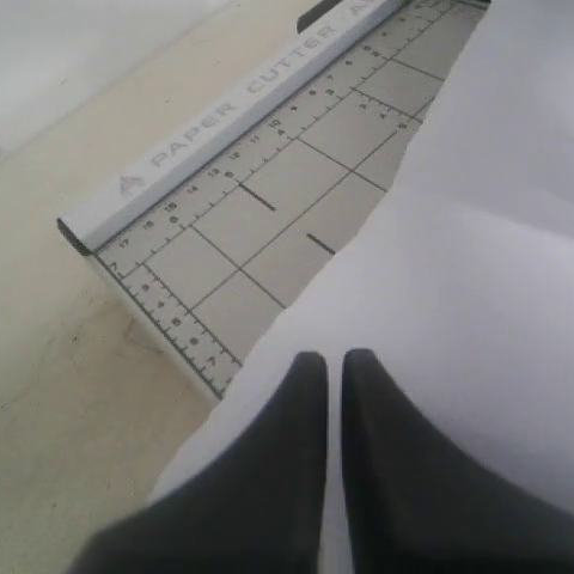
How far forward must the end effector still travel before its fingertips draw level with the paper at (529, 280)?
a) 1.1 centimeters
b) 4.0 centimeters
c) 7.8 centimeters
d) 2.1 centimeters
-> b
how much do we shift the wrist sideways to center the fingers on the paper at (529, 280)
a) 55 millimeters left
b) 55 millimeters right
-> b
